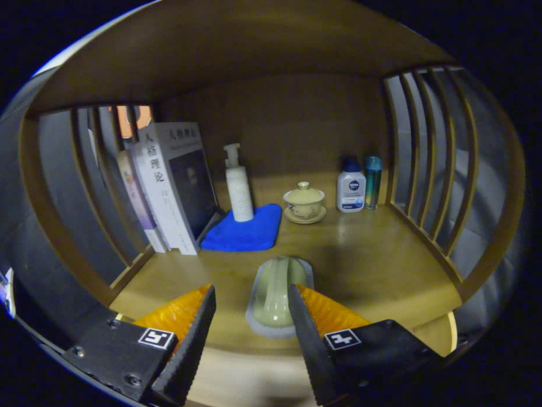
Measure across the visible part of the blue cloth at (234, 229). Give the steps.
Actual size ≈ 13.1 cm
Edges: (208, 231), (278, 226)
Size in pixels = √((278 - 208)² + (231 - 226)²) = 70 px
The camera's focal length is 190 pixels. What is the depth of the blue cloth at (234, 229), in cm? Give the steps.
Distance = focal length × actual size / size in pixels = 190 × 13.1 / 70 = 35.6 cm
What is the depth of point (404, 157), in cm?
27.7
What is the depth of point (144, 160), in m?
0.24
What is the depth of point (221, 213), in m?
0.44
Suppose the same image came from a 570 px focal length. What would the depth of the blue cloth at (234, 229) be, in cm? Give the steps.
Distance = focal length × actual size / size in pixels = 570 × 13.1 / 70 = 106.7 cm
